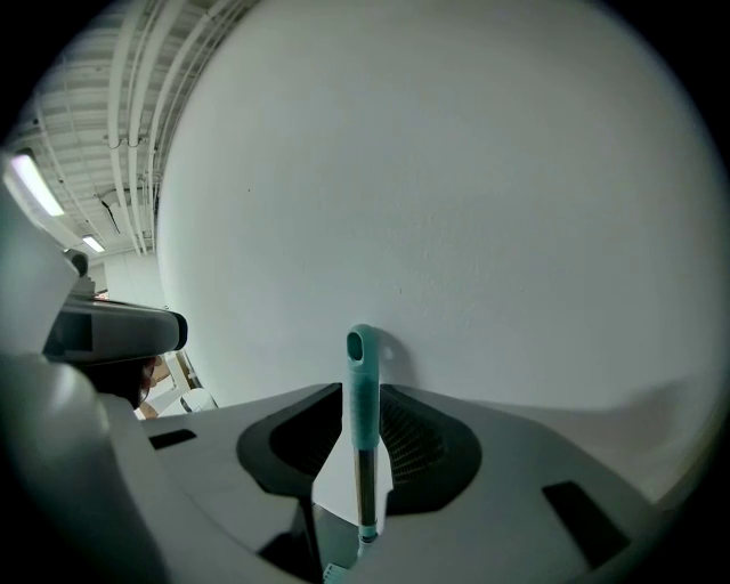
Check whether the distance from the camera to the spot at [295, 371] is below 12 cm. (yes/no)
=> No
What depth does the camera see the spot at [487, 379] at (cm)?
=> Its depth is about 8.9 cm.
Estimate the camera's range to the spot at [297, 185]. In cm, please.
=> Close to 12.6 cm.
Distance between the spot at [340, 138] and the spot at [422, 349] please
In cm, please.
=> 15.9 cm or so.
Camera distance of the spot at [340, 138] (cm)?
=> About 10.0 cm.
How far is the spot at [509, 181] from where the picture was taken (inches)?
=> Estimated at 2.6 in.
